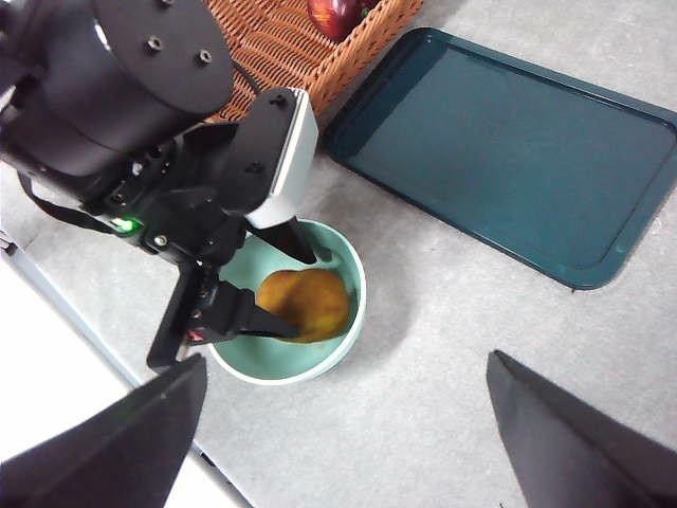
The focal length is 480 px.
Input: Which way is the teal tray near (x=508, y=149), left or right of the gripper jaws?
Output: Right.
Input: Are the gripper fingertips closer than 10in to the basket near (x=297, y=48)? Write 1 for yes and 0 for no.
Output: 0
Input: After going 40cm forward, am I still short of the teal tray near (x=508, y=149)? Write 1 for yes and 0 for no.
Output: 0
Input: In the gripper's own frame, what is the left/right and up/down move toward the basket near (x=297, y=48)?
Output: Left 2.0in, up 3.5in.
